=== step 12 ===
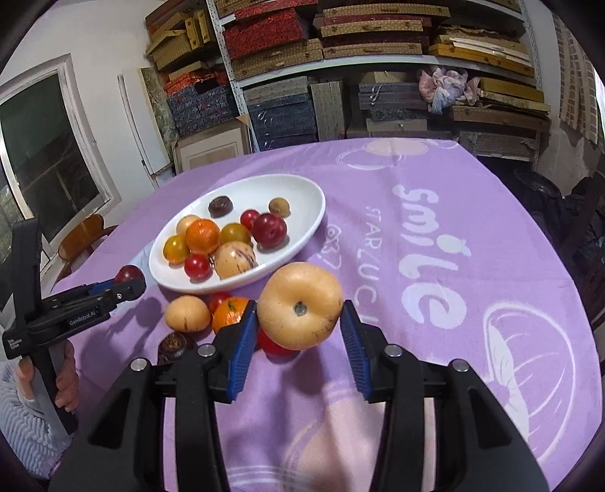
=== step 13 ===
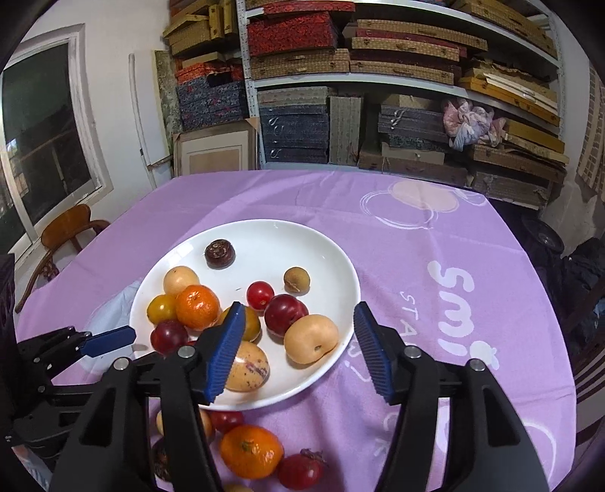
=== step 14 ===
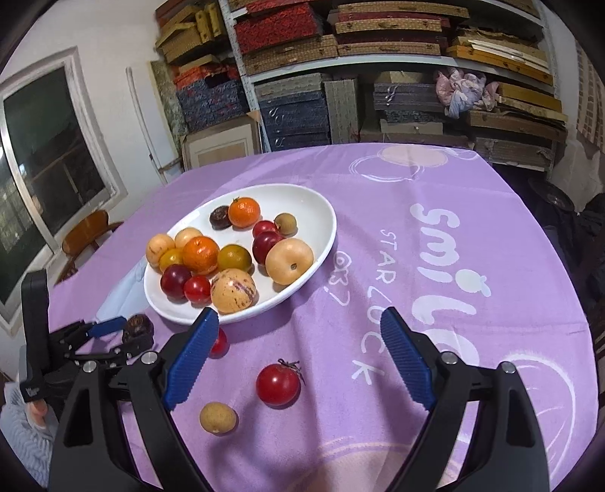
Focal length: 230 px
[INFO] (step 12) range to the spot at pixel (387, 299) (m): 0.192
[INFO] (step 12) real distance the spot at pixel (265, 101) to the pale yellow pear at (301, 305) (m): 1.421
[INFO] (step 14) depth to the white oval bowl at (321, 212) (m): 0.287
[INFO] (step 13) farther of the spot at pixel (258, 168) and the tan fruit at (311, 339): spot at pixel (258, 168)
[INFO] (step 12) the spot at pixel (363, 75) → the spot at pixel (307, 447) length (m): 1.483
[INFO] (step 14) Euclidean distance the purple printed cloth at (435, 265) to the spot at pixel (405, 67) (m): 1.253
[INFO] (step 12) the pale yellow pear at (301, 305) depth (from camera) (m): 0.117
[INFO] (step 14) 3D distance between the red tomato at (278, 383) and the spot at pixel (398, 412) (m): 0.092
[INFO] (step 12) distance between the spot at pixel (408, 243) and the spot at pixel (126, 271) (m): 0.317
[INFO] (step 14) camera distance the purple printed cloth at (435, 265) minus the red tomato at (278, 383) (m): 0.078
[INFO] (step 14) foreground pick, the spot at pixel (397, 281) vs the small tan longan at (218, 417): small tan longan at (218, 417)
